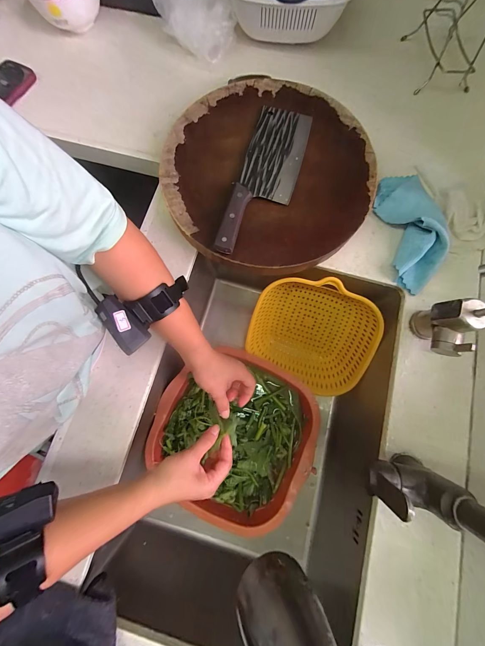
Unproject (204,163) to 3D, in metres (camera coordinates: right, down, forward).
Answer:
(-0.065, -0.275, 0.429)

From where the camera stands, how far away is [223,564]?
54.2cm

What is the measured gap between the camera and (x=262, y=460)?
51.4cm

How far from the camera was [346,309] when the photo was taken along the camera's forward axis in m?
0.561

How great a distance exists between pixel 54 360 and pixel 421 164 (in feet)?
2.102

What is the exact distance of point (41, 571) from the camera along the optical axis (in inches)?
11.10

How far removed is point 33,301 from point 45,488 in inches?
8.07

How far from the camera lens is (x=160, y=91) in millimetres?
504

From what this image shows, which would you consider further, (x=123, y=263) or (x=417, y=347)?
(x=417, y=347)

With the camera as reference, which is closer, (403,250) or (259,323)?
(403,250)

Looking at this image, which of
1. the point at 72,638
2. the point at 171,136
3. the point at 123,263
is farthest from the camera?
the point at 171,136

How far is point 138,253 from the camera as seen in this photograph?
30.5cm

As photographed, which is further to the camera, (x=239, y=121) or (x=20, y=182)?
(x=239, y=121)

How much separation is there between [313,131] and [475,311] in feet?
1.250

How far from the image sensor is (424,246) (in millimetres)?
408

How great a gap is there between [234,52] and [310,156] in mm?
324

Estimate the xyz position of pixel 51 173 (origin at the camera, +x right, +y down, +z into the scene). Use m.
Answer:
(-0.165, -0.131, 0.216)

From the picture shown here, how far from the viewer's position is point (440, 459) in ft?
1.316

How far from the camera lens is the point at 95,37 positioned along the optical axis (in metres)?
0.528

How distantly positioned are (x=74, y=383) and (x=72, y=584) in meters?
0.274

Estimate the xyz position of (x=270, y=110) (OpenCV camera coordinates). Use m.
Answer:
(0.051, -0.384, 0.440)

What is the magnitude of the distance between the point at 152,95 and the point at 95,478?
2.295ft

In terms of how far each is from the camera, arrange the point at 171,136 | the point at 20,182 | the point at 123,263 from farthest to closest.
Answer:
the point at 171,136, the point at 123,263, the point at 20,182
